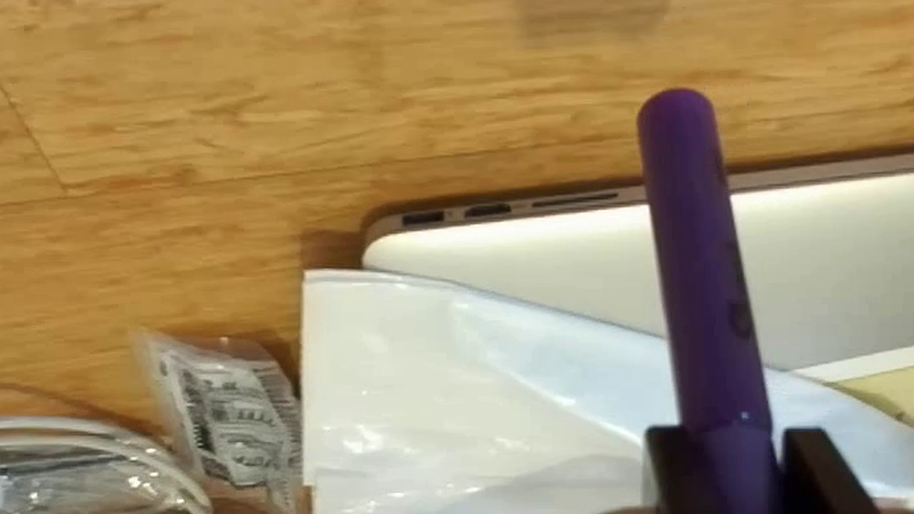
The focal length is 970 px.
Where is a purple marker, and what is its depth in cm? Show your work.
Pixel: (706, 300)
Opposite edges: (671, 353), (754, 338)
Size in pixels = √((754 - 671)² + (353 - 338)²) = 84 px
Physical size ≈ 1.5 cm
Depth = focal length × physical size / size in pixels = 970 × 1.5 / 84 = 17.3 cm
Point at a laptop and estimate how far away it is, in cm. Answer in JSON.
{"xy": [889, 241], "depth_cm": 31.4}
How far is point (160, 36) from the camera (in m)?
0.251
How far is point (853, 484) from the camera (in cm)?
14.4
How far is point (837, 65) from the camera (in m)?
0.276
